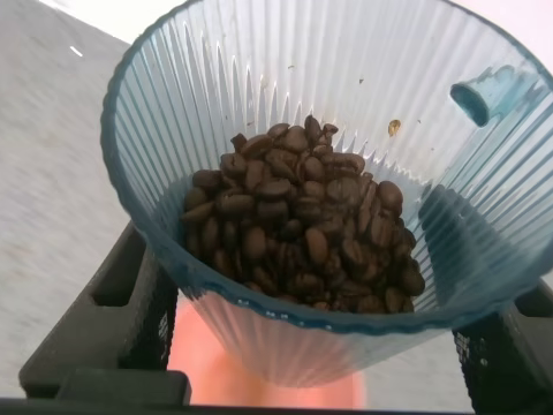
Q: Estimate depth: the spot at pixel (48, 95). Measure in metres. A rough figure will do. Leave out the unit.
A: 0.34
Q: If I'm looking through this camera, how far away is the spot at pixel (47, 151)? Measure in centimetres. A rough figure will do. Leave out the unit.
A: 32
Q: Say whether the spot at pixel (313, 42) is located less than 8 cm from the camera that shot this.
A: no
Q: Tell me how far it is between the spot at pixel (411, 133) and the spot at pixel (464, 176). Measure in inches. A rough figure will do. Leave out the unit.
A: 1
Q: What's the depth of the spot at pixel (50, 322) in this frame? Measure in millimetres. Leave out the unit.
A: 270
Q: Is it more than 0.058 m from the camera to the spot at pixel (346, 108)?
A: yes
